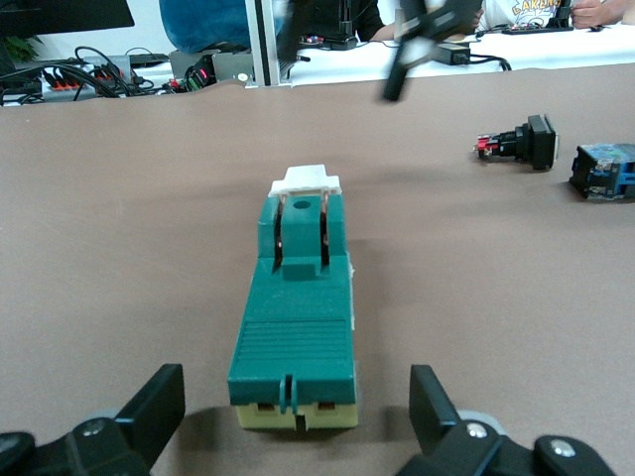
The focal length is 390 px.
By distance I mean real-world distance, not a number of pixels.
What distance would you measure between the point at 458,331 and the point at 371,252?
76 millimetres

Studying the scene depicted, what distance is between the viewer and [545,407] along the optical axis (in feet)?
0.468

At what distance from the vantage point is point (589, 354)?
162 mm

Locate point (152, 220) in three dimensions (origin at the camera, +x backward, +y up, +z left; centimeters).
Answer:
(-28.6, 1.6, 12.6)

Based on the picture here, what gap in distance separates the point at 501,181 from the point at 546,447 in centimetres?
25.1

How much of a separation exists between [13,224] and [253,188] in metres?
0.185

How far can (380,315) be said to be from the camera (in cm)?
18.9

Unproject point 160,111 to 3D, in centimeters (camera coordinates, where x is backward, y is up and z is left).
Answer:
(-57.3, 19.6, 24.1)

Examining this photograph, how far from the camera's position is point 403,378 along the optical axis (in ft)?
0.515

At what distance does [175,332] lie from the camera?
18.7 cm

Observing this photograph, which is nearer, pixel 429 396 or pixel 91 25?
pixel 429 396

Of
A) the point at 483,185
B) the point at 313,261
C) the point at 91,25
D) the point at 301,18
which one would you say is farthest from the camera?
the point at 91,25

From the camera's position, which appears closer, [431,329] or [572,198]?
[431,329]

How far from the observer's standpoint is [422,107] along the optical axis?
50.9 cm

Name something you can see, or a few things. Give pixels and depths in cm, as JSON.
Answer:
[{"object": "white lever", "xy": [309, 178], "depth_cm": 21.4}]

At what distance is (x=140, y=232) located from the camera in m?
0.272

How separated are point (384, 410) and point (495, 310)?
0.080 metres

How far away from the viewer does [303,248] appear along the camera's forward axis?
178 mm
